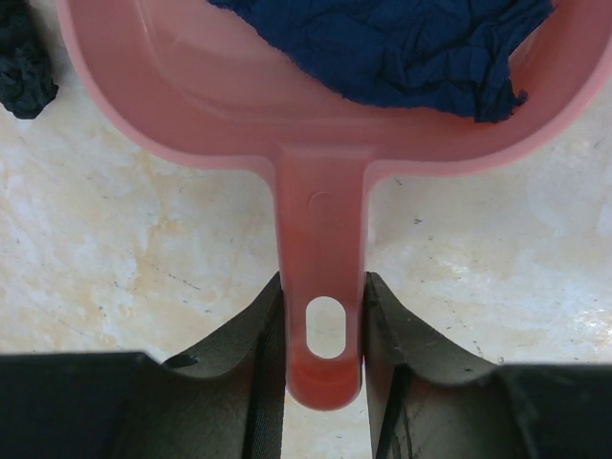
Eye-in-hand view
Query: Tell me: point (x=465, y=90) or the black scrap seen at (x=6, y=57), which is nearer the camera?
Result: point (x=465, y=90)
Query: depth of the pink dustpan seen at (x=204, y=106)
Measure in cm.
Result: 13.6
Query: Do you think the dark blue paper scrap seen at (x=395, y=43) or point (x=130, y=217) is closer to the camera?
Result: dark blue paper scrap seen at (x=395, y=43)
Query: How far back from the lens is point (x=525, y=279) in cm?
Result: 15.3
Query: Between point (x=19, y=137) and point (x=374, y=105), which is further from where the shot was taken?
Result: point (x=19, y=137)
